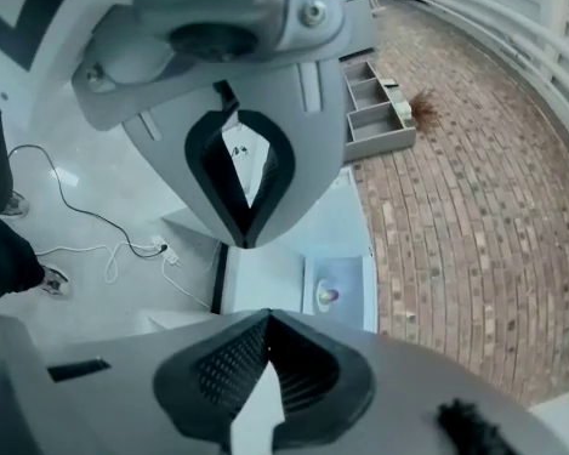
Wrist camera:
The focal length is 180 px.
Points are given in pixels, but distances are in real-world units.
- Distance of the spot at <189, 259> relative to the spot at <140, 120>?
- Approx. 1081 mm.
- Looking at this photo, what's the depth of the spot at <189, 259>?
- Approx. 1001 mm.
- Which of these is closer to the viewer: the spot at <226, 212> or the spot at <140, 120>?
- The spot at <140, 120>.
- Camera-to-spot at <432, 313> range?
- Approx. 612 mm.
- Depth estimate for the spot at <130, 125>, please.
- Approx. 68 mm.
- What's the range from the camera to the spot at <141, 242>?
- Approx. 774 mm.
